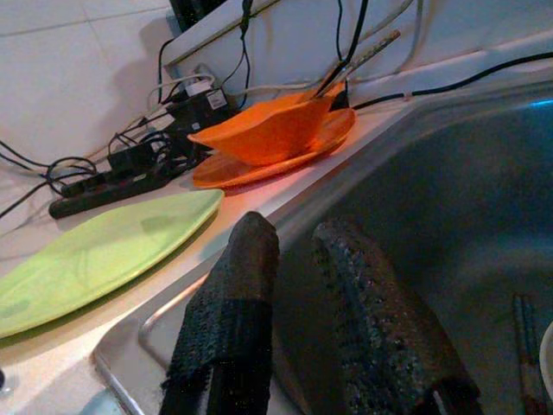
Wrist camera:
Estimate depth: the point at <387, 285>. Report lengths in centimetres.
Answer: about 6.7 centimetres
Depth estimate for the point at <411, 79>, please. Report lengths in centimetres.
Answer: about 45.6 centimetres
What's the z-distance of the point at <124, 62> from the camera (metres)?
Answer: about 0.799 metres
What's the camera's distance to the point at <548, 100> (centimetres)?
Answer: about 30.5 centimetres
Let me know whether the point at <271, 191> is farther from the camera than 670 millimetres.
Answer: no
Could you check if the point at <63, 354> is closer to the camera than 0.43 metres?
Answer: yes
